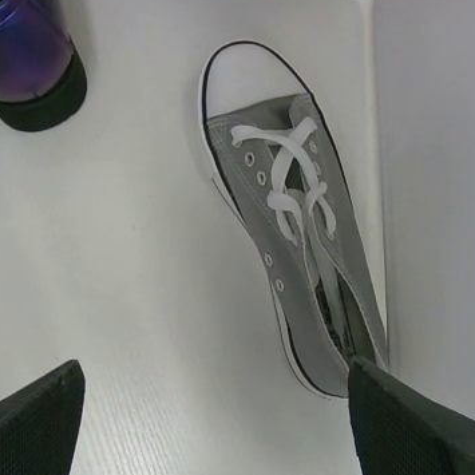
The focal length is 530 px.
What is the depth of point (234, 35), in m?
0.395
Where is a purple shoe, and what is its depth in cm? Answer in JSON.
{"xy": [18, 55], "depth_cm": 31.2}
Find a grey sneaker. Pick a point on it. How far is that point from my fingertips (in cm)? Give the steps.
Where the fingertips would meet: at (211, 370), depth ~ 14.9 cm
Grey sneaker: at (277, 169), depth ~ 30.3 cm
Ahead = object depth - fingertip depth = 30.3 - 14.9 = 15.4 cm
Right of the fingertips ~ 3.6 cm
Down from the fingertips ~ -9.7 cm
Distance = sqrt(ahead**2 + right**2 + down**2) = sqrt(15.4**2 + 3.6**2 + (-9.7)**2) = 18.6 cm
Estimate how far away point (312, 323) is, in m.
0.305
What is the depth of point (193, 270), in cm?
37.1
